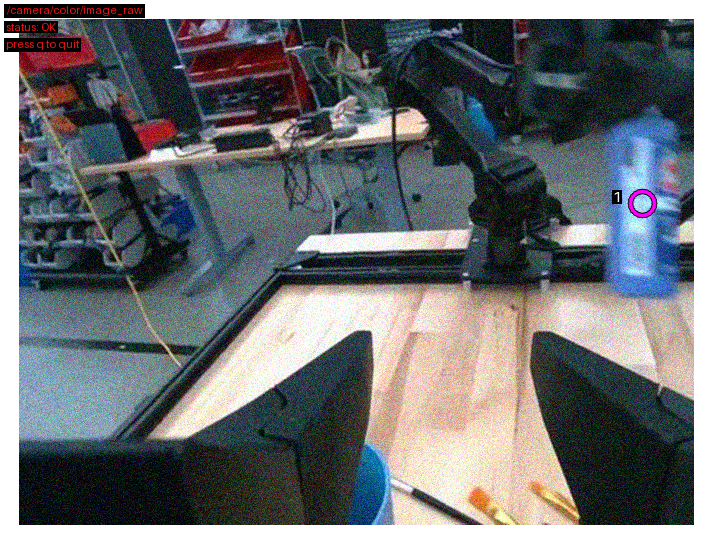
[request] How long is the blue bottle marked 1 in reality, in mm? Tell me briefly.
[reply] That's around 138 millimetres.
